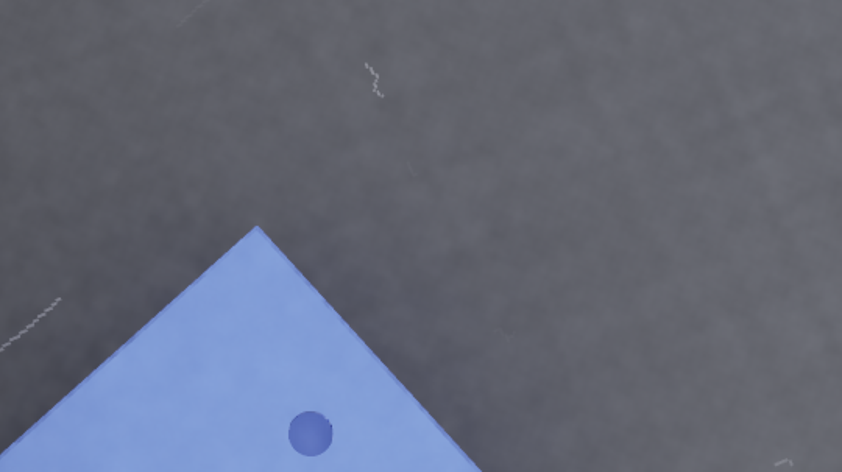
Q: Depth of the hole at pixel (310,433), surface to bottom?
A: ~0.003 m
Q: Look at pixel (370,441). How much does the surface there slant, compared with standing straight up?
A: ~90 degrees
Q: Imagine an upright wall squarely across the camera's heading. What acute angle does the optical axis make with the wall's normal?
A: ~81 degrees
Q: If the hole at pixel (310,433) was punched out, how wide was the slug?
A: ~0.005 m
